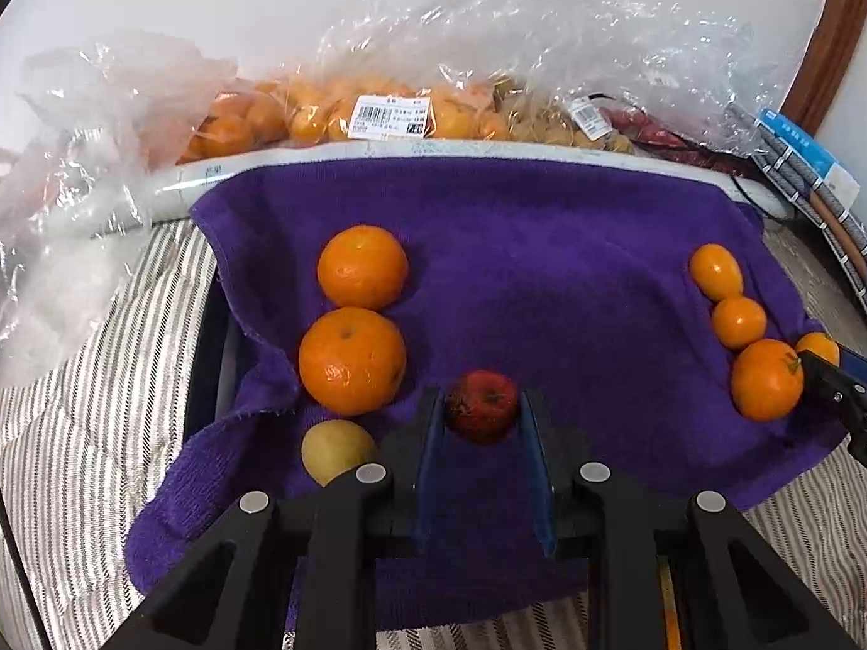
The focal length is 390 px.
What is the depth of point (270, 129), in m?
0.249
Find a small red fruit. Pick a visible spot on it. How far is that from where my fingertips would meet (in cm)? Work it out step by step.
Where the fingertips would meet: at (478, 400), depth ≈ 13.1 cm
Small red fruit: at (482, 406), depth ≈ 11.2 cm
Forward = object depth - fingertip depth = 11.2 - 13.1 = -1.9 cm
Right of the fingertips ≈ 0.1 cm
Down from the fingertips ≈ -0.3 cm
Total distance = sqrt(forward^2 + right^2 + down^2) = sqrt((-1.9)^2 + 0.1^2 + (-0.3)^2) = 1.9 cm
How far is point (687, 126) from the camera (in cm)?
27.8
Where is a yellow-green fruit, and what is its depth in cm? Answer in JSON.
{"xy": [336, 450], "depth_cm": 11.5}
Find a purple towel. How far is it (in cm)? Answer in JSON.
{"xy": [550, 255], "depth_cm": 21.8}
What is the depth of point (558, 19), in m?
0.277
